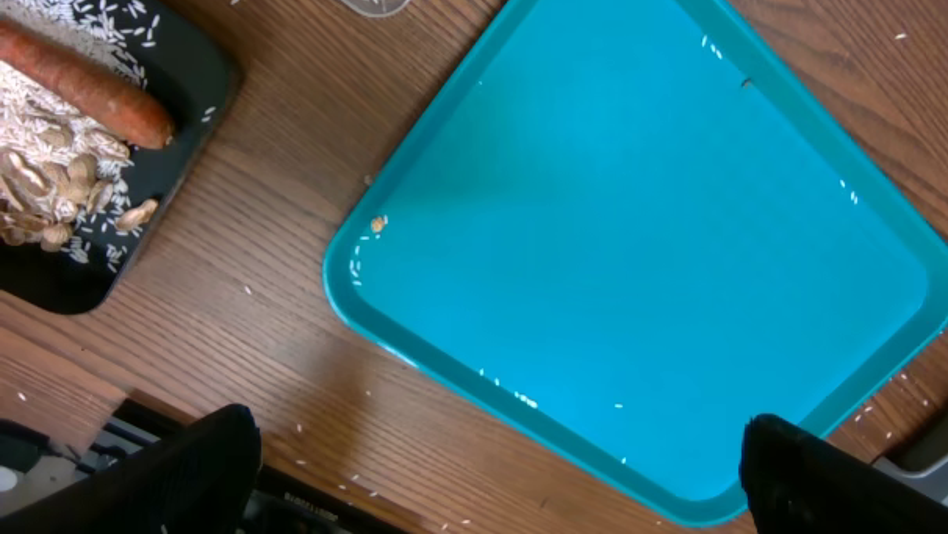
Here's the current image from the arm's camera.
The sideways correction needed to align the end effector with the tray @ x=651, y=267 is 106 mm right.
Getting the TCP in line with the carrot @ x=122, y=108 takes 197 mm left and 25 mm up.
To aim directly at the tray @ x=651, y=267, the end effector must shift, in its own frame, down.
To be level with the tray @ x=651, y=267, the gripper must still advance 252 mm.
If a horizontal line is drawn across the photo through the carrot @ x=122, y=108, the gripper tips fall below it.
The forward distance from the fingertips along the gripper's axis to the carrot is 195 mm.
